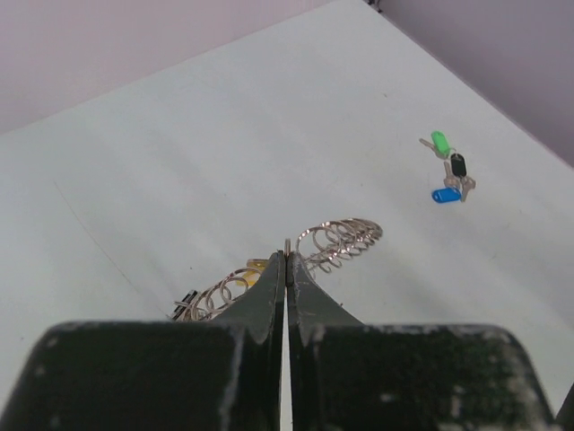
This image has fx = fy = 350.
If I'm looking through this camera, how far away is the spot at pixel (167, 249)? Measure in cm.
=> 41.6
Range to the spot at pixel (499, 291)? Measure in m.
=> 0.474
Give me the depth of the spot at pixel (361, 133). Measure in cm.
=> 55.9
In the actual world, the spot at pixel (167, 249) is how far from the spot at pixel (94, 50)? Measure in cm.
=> 27.4
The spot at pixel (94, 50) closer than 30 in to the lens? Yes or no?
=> Yes.
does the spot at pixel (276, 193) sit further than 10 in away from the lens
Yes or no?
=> Yes.
